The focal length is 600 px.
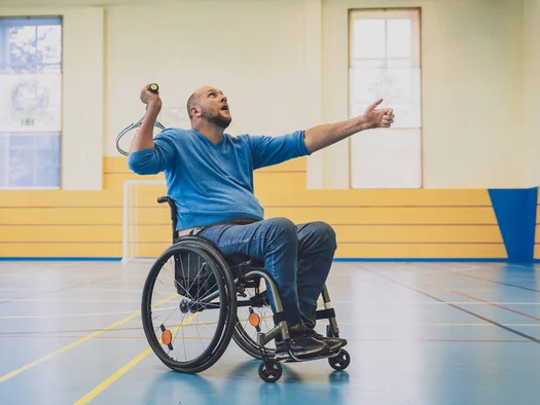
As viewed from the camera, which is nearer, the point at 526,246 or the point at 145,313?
the point at 145,313

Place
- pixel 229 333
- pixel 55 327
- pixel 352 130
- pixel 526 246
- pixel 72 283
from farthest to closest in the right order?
1. pixel 526 246
2. pixel 72 283
3. pixel 55 327
4. pixel 352 130
5. pixel 229 333

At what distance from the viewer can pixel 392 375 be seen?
2101 millimetres

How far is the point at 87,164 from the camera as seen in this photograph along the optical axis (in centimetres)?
1099

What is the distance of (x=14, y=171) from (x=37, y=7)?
306 centimetres

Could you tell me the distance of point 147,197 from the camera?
35.3ft

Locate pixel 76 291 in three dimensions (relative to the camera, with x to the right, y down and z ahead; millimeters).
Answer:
(-1719, 791, 5382)

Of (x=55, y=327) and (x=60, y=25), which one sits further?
(x=60, y=25)

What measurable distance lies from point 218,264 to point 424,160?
9128 mm

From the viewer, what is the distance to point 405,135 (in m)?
10.7

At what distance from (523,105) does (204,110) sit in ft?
31.7

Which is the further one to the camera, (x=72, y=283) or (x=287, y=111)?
(x=287, y=111)

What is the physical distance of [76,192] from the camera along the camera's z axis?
1094cm

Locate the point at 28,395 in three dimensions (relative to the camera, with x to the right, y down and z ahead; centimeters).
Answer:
(-75, 59, 187)

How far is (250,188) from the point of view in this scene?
2436mm

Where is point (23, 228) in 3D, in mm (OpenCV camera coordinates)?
(-4514, 480, 11092)

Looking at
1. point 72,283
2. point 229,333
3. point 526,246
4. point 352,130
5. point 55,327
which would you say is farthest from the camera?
point 526,246

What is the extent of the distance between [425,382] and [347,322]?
4.72 feet

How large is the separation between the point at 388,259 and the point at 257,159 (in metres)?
8.42

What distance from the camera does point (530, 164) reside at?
1047 cm

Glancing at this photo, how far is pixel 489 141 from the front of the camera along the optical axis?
1068 centimetres

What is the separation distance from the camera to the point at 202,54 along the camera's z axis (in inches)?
431

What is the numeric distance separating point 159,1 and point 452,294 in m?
8.35
